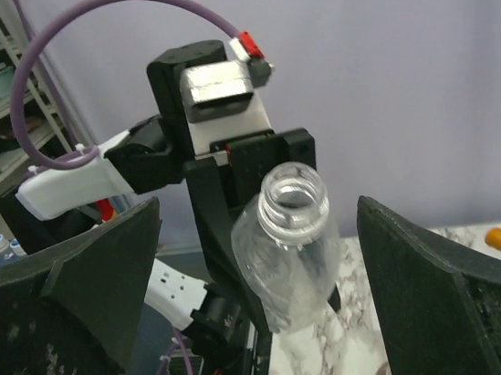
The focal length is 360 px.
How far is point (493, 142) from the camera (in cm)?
65.8
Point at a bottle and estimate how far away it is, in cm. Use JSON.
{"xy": [285, 234], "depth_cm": 15.8}
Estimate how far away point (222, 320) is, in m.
0.53
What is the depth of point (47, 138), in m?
2.46
